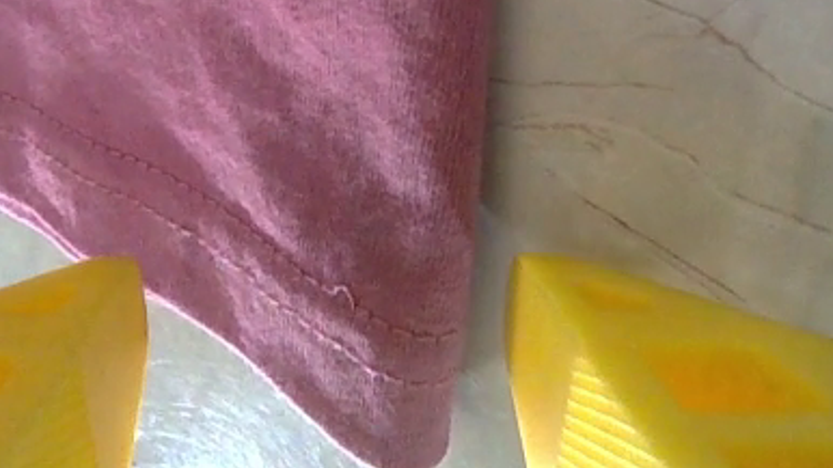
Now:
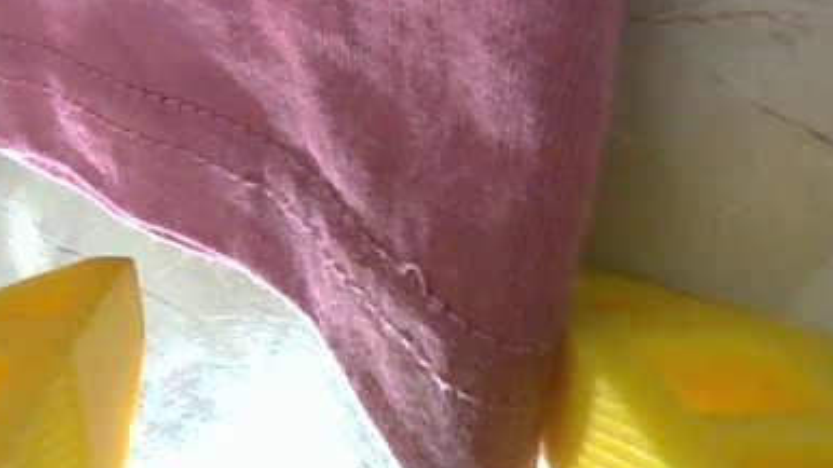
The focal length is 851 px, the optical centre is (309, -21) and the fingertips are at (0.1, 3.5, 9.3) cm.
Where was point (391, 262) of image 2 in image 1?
[322, 286]
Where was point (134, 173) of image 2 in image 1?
[90, 217]
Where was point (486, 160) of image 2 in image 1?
[395, 205]
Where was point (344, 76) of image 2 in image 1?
[275, 145]
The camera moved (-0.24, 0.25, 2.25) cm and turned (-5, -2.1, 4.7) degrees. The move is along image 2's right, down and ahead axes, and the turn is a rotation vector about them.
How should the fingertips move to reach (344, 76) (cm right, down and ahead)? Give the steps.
Same point in image 1: (275, 145)
Lens distortion: small
Corrected for the turn = (275, 145) rotated by (5, 2.1, -4.7) degrees = (317, 70)
Shift in x = 317 − 344 = -27 px
Pixels from centre = 317 − 309 = 8 px
Depth = (focal length × move right − pixels from centre × move ahead) ÷ shift = (851 × (-0.24) − 8 × 2.25) ÷ (-27) = (-204.24 − 18) ÷ (-27) = -222.24 ÷ (-27) = 8.2 cm
Right of the camera = (x − centre x) × depth ÷ focal length = (344 − 309) × 8.2 ÷ 851 = 0.3 cm
Down from the camera = (y − centre y) × depth ÷ focal length = (76 − (-21)) × 8.2 ÷ 851 = 0.9 cm
Offset = (right, down, depth) − fingertips = (0.3, 0.9, 8.2) − (0.1, 3.5, 9.3) = (0.2, -2.6, -1.1) cm
Between the fingers? no
